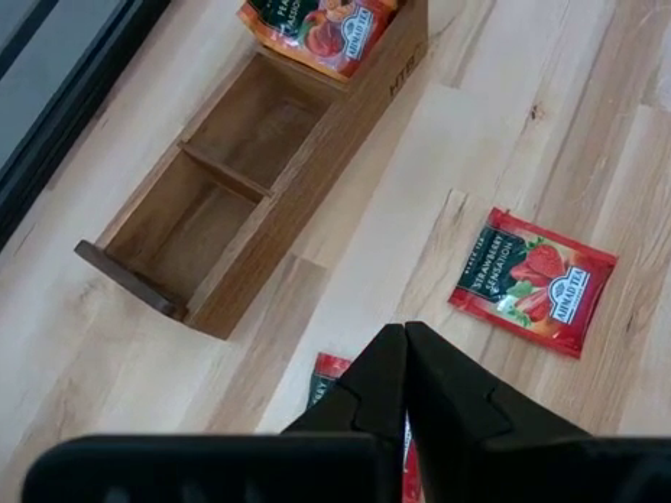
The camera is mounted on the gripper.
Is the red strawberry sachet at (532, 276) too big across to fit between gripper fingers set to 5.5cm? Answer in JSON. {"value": true}
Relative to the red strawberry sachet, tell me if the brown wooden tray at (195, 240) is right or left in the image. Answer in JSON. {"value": "left"}
